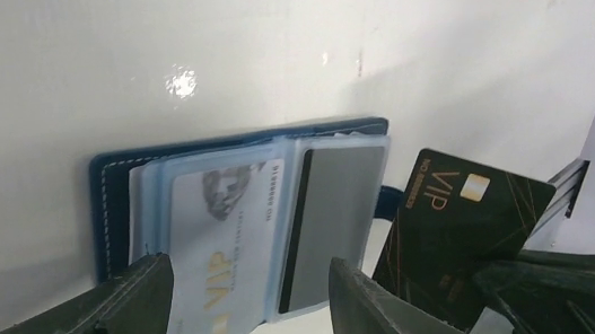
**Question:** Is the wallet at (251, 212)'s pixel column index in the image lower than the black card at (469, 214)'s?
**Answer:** Yes

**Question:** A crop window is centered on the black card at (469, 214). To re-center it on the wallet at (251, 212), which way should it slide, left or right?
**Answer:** Left

